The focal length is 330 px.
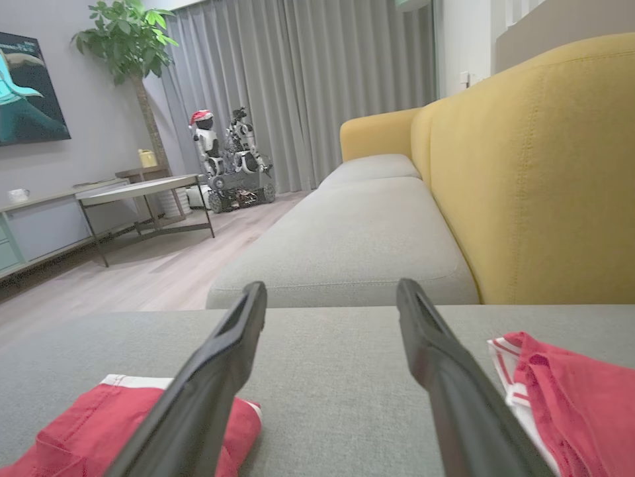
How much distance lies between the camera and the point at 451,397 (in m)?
0.064

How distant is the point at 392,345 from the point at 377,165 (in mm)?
1902

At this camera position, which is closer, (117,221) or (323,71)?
(117,221)

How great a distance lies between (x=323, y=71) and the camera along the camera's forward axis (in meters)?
3.546

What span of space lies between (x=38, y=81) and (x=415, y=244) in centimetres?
301.9

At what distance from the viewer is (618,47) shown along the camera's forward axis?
0.403m

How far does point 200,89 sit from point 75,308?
9.912 feet

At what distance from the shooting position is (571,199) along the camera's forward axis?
17.11 inches

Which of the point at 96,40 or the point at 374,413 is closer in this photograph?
the point at 374,413

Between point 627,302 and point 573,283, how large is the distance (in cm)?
8.7

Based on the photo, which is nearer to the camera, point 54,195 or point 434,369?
point 434,369

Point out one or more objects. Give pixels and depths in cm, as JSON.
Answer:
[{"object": "yellow backrest", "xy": [578, 172], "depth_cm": 42.3}, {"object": "red garment", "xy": [102, 430], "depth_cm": 22.7}]

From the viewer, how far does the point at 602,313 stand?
0.357m

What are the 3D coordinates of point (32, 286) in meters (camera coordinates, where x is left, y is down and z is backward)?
(1.784, 0.299, -2.026)

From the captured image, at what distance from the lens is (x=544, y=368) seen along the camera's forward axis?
0.708 feet

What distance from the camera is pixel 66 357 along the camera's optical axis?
1.429 feet

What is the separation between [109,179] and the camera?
9.148ft

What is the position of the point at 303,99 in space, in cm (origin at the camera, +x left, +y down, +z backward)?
(14.4, -149.9, -367.1)
